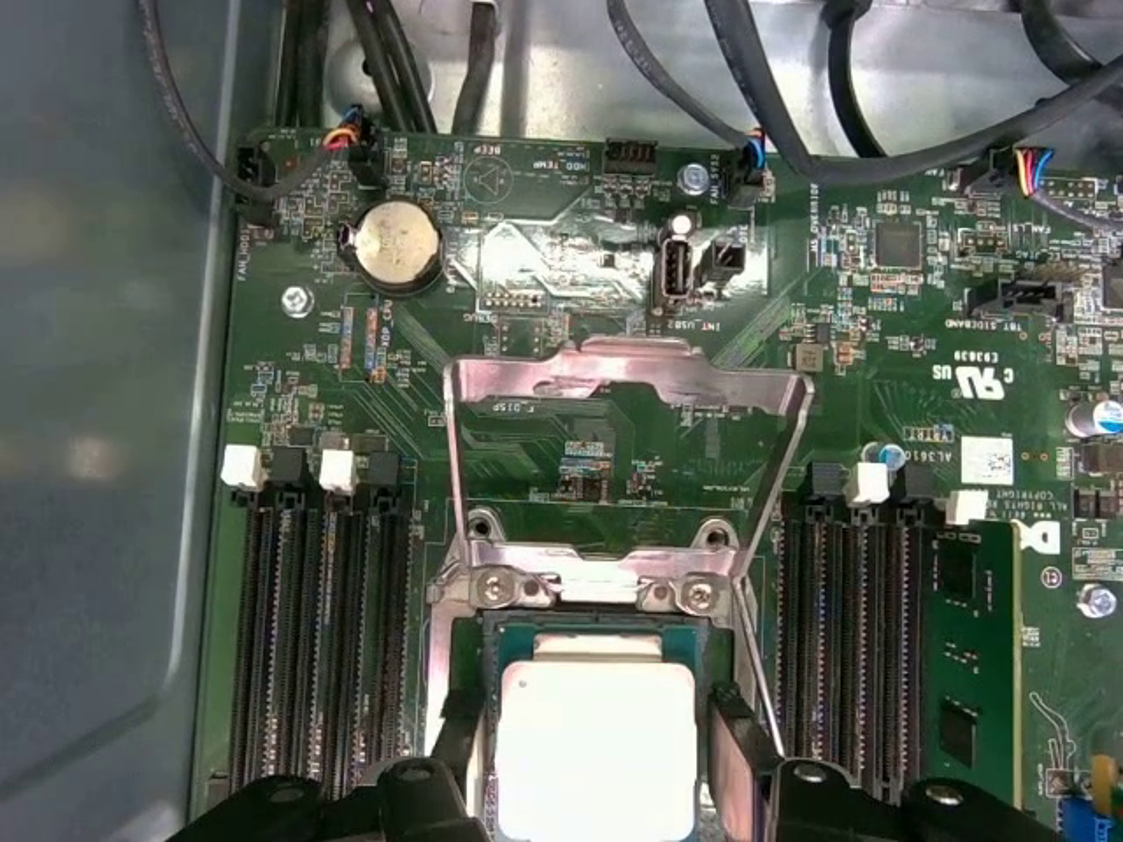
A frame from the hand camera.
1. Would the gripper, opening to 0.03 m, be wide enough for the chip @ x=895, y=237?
Yep.
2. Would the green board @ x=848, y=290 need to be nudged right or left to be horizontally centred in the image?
Left.
